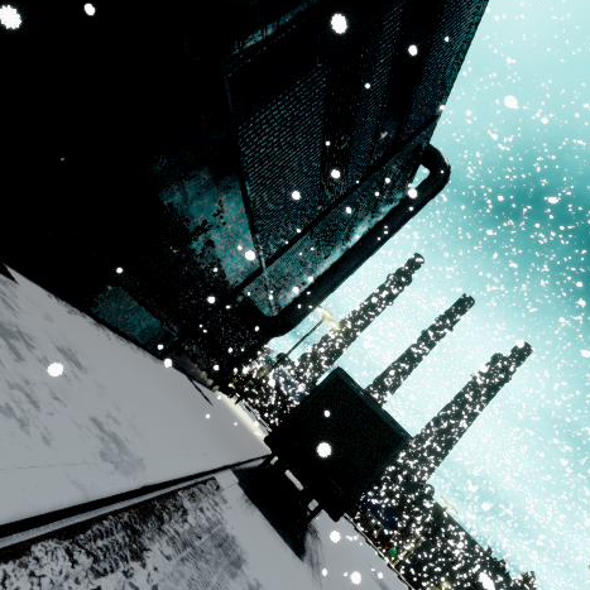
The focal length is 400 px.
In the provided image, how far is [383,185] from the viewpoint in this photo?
755 inches

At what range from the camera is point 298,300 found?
57.8 ft

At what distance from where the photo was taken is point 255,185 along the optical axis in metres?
11.0

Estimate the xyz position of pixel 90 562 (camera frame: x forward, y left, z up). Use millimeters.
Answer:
(2951, 1555, -2030)

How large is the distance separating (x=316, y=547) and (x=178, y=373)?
7.65 m

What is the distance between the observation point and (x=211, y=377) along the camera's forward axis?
20.6 metres

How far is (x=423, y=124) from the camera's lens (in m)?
17.3

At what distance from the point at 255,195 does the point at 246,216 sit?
2.46 feet

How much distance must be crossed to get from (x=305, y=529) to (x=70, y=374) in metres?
11.6

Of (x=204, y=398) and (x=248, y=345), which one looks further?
(x=248, y=345)

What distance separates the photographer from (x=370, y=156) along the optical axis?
15.5 m

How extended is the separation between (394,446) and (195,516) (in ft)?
20.1

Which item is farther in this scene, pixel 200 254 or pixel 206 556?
pixel 200 254

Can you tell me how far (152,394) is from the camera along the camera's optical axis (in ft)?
27.1

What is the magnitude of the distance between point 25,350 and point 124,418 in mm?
1681

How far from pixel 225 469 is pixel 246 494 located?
100 cm

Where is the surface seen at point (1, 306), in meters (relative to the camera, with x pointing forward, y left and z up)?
(4.91, 3.66, -0.14)

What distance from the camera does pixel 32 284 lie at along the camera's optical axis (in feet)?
22.8

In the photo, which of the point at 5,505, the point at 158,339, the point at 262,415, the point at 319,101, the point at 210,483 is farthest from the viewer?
the point at 262,415

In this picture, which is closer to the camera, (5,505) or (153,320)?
(5,505)

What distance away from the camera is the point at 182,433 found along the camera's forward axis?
7858mm

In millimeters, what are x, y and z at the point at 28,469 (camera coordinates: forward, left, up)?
(2759, 1891, -1234)

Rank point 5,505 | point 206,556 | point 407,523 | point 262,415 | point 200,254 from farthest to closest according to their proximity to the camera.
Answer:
point 262,415 > point 407,523 > point 200,254 > point 206,556 > point 5,505
